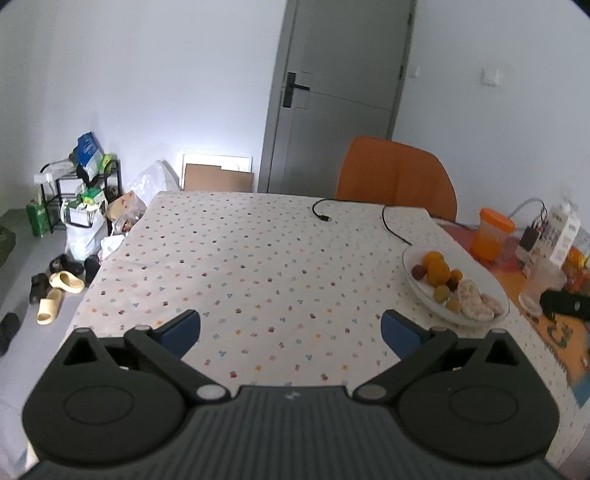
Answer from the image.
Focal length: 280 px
### Depth of pixel (79, 176) from the viewer (millimetres)? No need to be exact.
1347 mm.

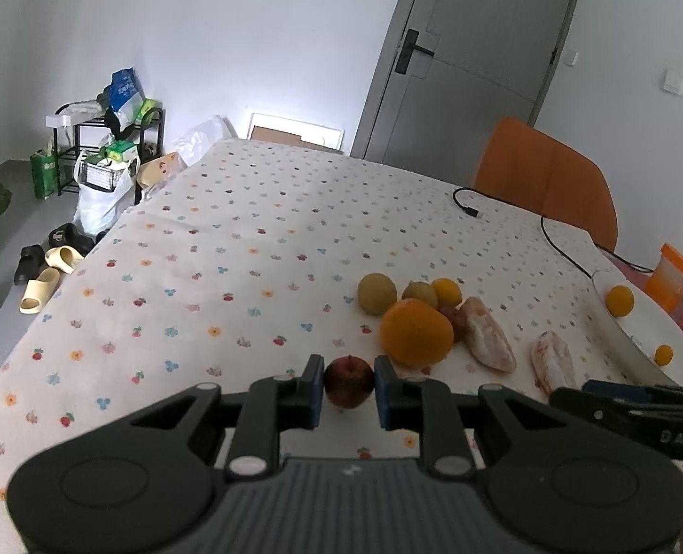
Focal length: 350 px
### Depth of pixel (368, 26) from the viewer (millimetres)? No need to be exact.
1294 mm.

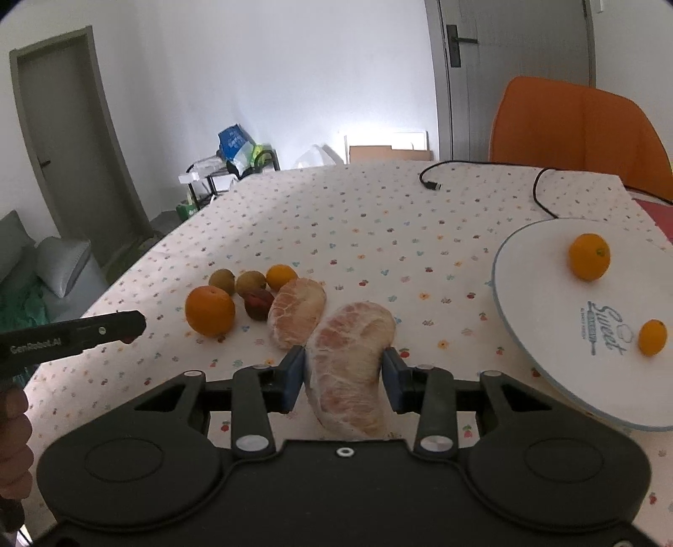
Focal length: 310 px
### Depth of pixel (594, 406) from the viewer (millimetres)? No need to be exact.
103 mm.

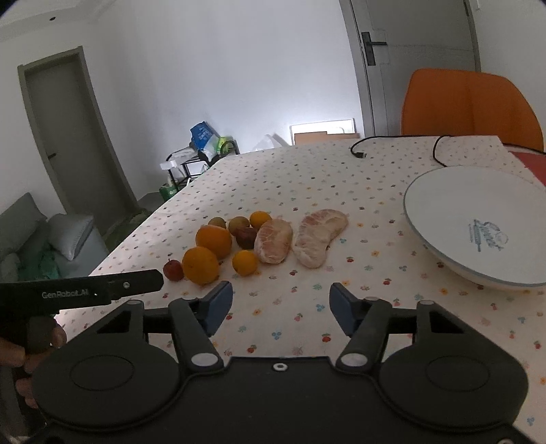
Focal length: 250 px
### Depth of pixel (143, 123) from the viewer (millimetres)? No need to be exact.
2057 mm.

